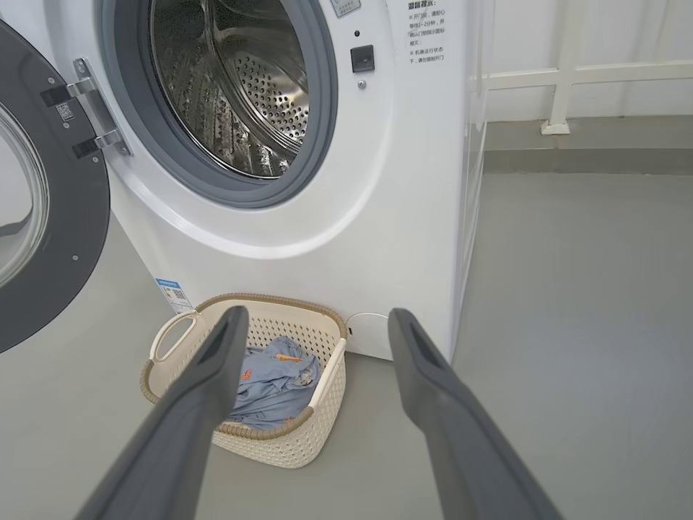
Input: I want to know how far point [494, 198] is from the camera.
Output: 952mm
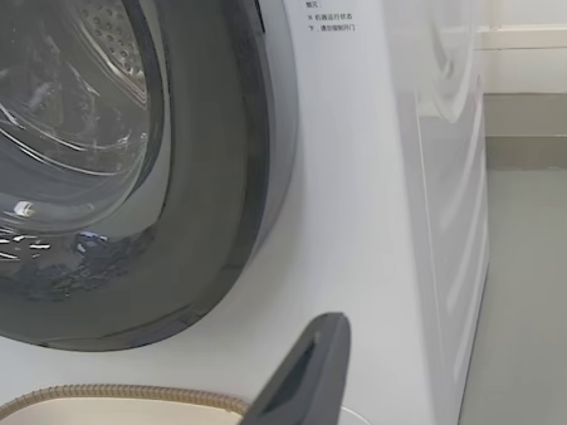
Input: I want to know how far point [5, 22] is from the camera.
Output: 521mm
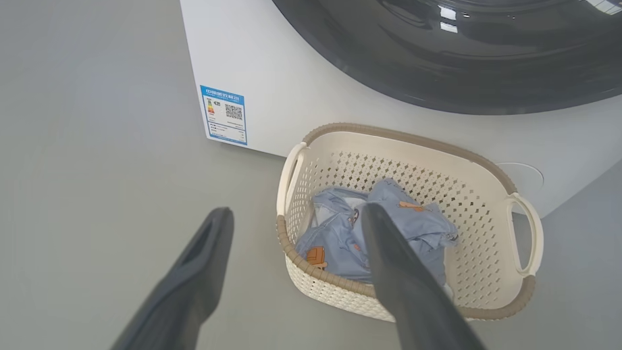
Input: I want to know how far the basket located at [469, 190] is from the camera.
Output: 462mm
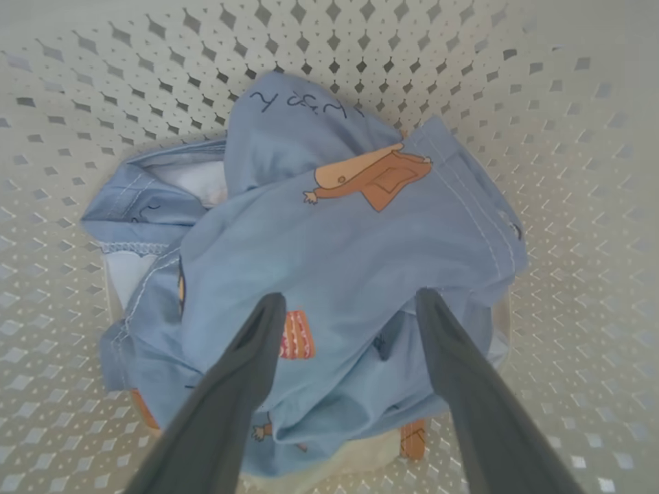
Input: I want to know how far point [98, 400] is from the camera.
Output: 184mm
